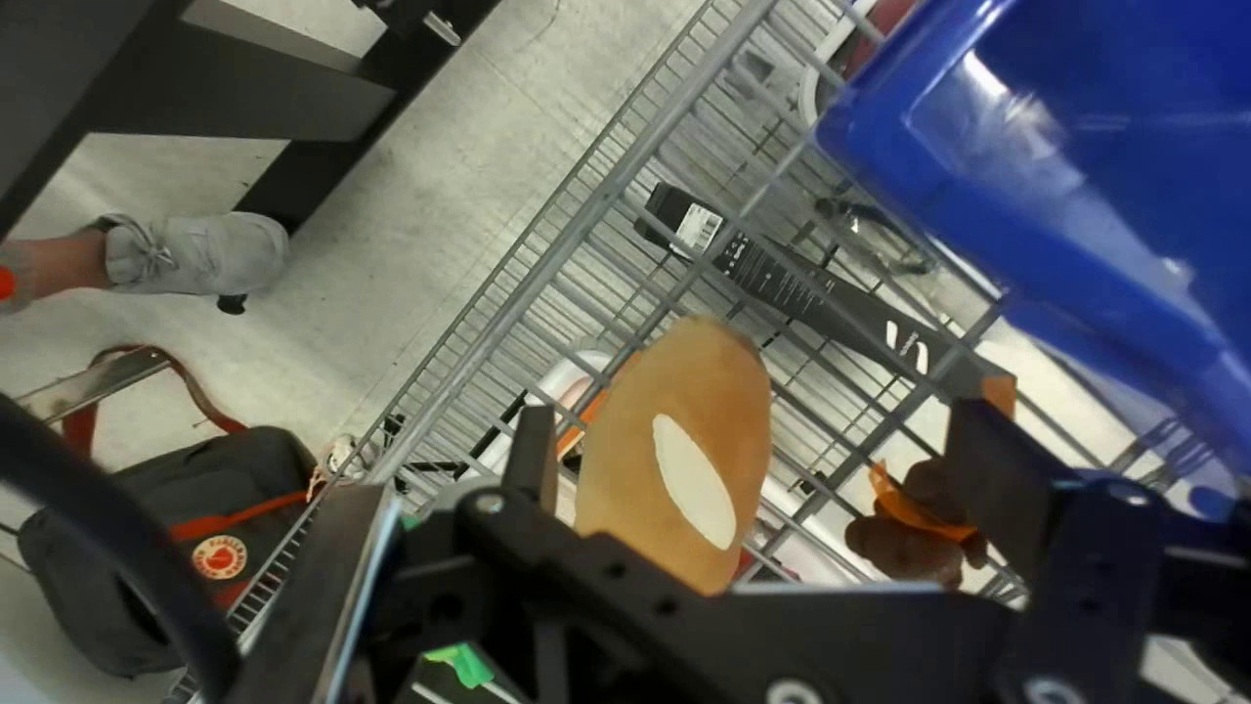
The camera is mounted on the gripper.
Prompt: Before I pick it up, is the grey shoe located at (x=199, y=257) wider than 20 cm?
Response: no

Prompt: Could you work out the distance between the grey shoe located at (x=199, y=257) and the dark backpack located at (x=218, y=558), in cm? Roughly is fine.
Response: 39 cm

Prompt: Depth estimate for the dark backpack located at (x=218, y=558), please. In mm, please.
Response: 913 mm

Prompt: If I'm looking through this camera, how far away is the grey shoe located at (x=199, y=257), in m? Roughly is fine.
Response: 0.78 m

